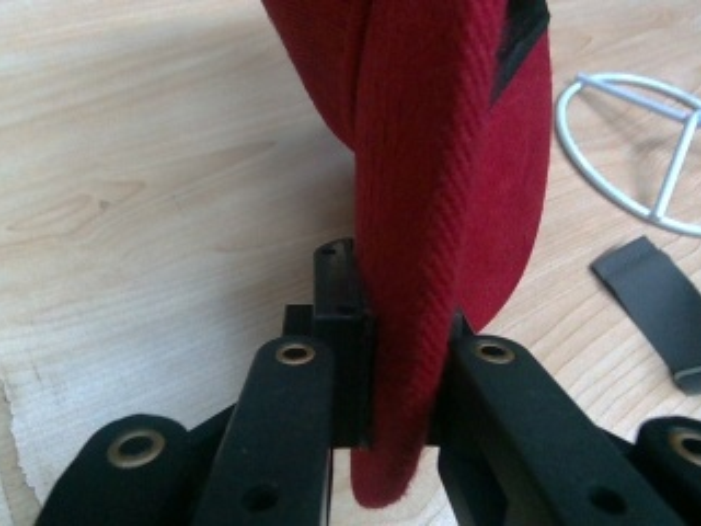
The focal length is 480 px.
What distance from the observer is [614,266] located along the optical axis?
0.800 ft

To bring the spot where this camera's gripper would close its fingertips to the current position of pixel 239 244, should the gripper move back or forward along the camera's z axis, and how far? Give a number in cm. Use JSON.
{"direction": "forward", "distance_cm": 10.6}

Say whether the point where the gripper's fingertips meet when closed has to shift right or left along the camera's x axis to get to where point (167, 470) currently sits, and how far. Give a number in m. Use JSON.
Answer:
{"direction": "left", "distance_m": 0.024}

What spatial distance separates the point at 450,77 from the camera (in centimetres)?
6.6

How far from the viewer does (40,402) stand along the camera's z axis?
0.167 m

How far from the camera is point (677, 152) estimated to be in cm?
27.6

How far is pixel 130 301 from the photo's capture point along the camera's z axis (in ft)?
0.635

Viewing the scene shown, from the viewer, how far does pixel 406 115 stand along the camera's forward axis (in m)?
0.071

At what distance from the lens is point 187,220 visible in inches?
8.65

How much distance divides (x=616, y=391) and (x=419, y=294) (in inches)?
7.10

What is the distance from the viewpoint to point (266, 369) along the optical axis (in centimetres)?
7.0

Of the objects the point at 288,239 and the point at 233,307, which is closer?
the point at 233,307

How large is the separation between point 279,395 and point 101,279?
0.164m

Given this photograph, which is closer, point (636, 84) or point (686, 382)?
point (686, 382)

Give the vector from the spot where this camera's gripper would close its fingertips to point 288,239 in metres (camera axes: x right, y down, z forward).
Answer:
(-0.033, -0.013, 0.112)

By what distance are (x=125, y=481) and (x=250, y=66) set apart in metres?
0.277

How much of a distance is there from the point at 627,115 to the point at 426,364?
0.322 metres

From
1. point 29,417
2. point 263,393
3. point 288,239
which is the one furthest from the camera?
point 288,239

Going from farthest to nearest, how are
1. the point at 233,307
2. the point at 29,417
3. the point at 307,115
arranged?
the point at 307,115 → the point at 233,307 → the point at 29,417

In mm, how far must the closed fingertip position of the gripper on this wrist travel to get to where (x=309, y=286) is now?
104

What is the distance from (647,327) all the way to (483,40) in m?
0.217

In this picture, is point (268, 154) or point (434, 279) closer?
point (434, 279)

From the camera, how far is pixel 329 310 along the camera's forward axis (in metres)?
0.084

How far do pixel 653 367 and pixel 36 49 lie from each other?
1.193 feet

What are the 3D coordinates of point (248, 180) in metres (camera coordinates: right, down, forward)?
(-0.052, -0.042, 0.239)

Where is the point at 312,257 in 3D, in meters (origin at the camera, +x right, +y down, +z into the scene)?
(-0.018, -0.003, 0.222)

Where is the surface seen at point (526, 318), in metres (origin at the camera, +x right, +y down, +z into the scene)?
(0.081, 0.026, 0.226)
